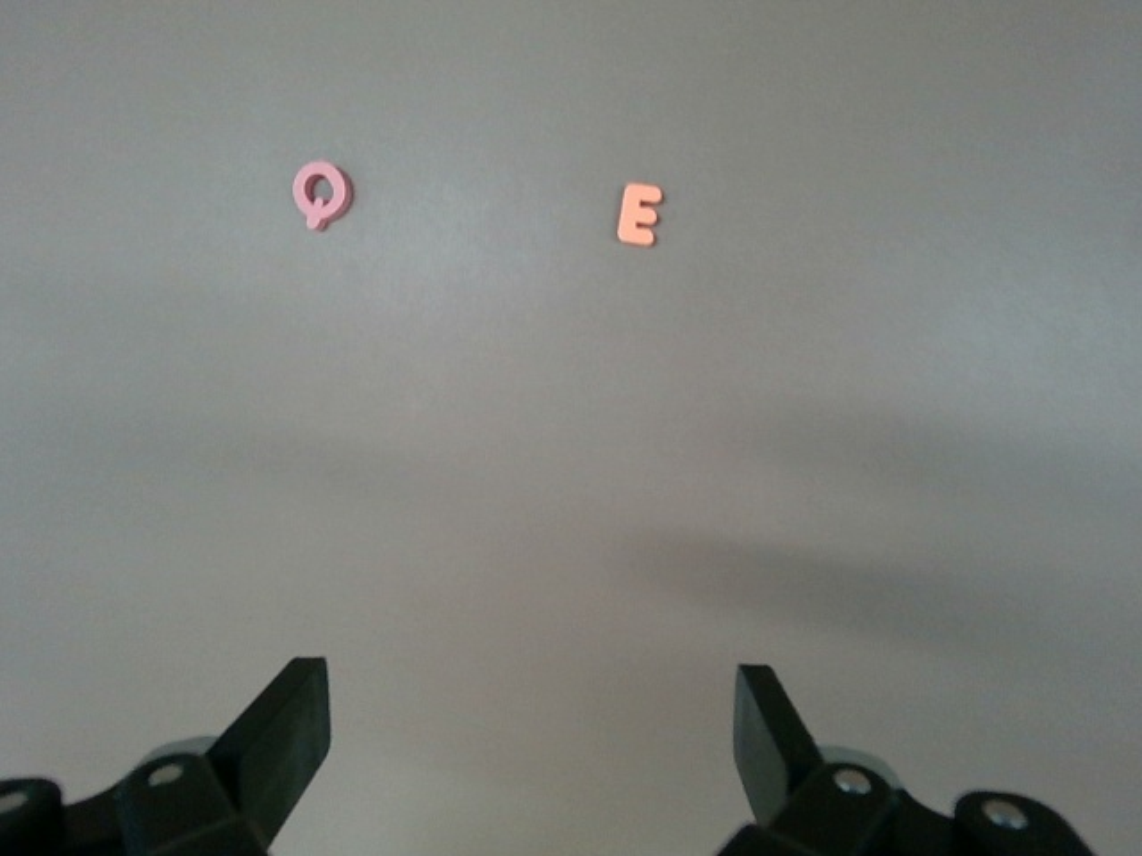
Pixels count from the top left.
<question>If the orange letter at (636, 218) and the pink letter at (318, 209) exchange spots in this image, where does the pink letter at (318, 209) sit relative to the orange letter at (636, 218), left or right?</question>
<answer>right</answer>
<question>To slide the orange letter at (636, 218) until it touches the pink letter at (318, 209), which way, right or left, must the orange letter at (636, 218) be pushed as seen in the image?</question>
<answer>left</answer>
